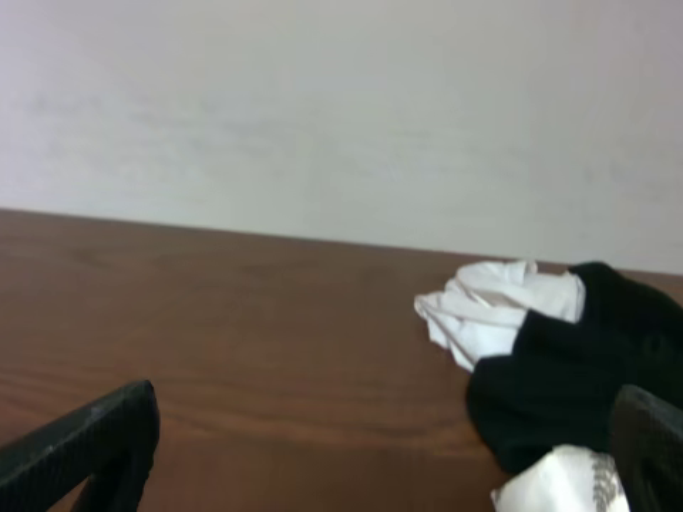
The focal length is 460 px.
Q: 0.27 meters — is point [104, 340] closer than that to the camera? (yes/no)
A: No
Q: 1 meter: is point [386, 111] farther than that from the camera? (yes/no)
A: No
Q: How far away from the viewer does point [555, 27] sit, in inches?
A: 19.5 inches
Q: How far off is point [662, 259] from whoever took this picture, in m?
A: 0.610 meters
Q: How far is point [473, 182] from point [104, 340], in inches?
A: 17.3 inches
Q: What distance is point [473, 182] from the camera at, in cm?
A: 58.1 centimeters
